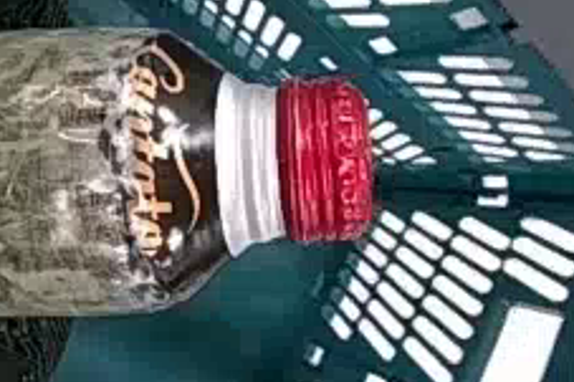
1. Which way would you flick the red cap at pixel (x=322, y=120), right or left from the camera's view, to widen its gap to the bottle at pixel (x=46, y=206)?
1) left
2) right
2) right
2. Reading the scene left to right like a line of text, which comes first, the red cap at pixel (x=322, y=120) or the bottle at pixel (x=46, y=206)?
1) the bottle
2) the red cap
1) the bottle
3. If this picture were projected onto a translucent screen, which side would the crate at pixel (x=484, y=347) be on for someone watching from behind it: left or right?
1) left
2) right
1) left
